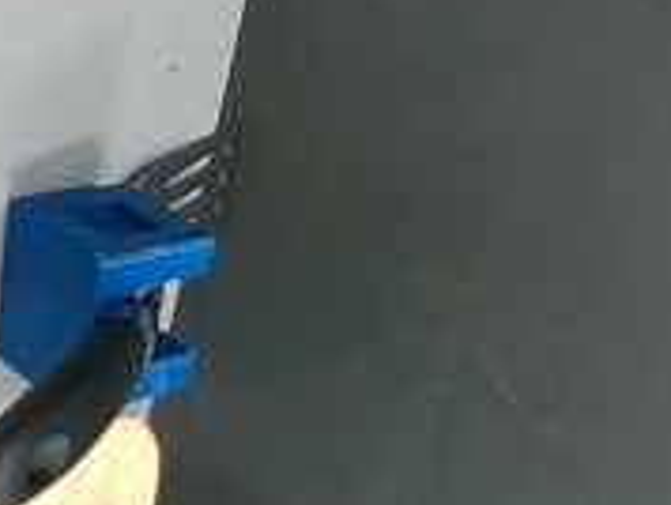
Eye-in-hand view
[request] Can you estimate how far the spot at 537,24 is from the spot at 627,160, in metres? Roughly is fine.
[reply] 0.07 m
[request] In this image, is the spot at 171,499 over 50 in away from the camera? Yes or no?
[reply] no
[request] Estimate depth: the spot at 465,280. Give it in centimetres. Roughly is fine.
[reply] 54 cm
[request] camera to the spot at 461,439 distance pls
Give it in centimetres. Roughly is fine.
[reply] 55 cm
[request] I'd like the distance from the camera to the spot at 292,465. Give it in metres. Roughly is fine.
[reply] 0.60 m
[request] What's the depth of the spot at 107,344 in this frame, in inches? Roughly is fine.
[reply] 11 in
